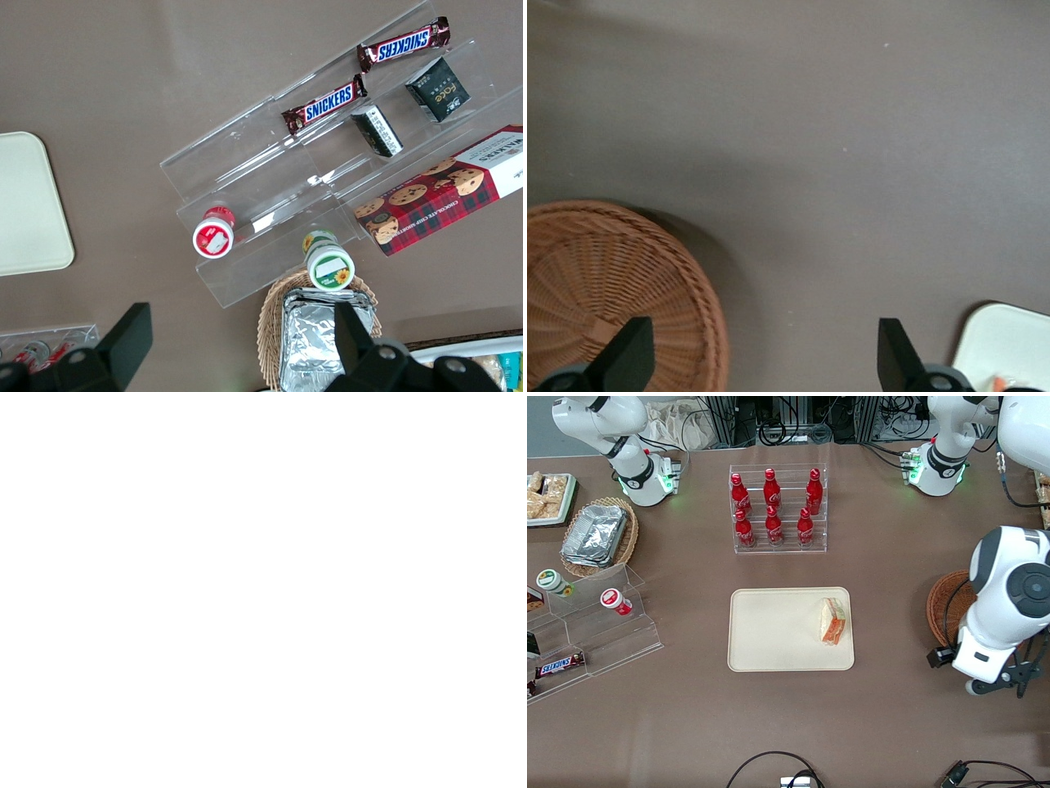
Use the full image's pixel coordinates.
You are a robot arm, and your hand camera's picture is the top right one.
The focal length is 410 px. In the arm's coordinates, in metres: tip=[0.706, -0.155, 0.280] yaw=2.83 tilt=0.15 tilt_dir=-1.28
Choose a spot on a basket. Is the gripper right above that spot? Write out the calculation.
Basket: pixel (584, 306)
Spot straight below the gripper: (808, 230)
Error right in the picture ≈ -0.246 m
Error up in the picture ≈ -0.081 m
Picture right, in the arm's axes = (cos(yaw), sin(yaw)) = (cos(2.83), sin(2.83)) = (-0.952, 0.307)
Picture up, in the arm's axes = (-sin(yaw), cos(yaw)) = (-0.307, -0.952)
Move = error right · picture right + error up · picture up = -0.246 · (-0.952, 0.307) + (-0.081) · (-0.307, -0.952) = (0.259, 0.002) m
Target = tip + move = (0.706, -0.155) + (0.259, 0.002) = (0.965, -0.153) m
Length of the move = √(0.259² + 0.002²) = 0.259 m
Lined up (within 0.02 m)? 0.259 ≥ 0.02, so no
